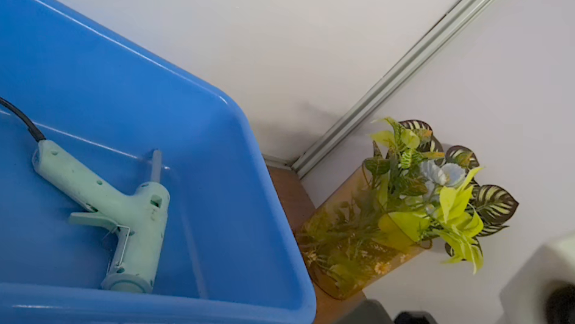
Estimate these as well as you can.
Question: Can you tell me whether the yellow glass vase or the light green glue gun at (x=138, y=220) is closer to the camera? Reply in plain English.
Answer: The light green glue gun sits closer.

